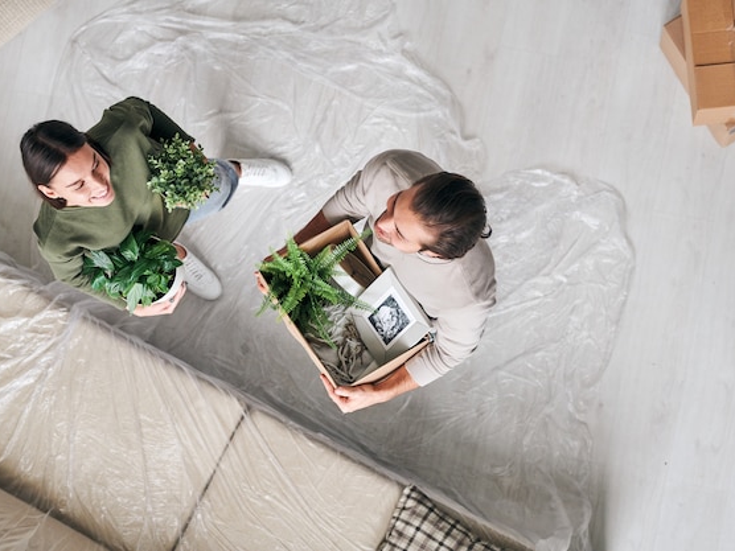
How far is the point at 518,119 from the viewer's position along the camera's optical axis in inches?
88.7

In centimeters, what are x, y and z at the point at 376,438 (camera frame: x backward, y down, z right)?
(-211, 56, 3)

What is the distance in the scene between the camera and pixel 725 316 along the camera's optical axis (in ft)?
6.98

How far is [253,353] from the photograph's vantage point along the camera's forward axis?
2.17m

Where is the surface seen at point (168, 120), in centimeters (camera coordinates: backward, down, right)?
(-175, -44, -57)

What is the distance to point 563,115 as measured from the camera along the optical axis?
2245 mm

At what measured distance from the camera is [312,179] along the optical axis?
2225 mm

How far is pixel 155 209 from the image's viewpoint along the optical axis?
1.71 metres

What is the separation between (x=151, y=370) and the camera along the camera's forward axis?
6.18 feet

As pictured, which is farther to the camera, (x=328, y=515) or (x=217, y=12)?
(x=217, y=12)

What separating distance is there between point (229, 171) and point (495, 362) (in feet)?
3.59

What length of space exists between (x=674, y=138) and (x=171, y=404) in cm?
194

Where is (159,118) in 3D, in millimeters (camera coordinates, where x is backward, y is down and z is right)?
(-1721, -442, -585)

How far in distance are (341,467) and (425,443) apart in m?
0.39

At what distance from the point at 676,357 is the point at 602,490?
0.52 metres

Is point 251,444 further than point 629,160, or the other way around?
point 629,160

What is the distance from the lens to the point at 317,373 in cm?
216

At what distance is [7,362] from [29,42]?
130 cm

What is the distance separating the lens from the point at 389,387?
5.66ft

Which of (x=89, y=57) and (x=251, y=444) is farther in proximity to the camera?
(x=89, y=57)

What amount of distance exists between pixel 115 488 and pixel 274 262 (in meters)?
0.84
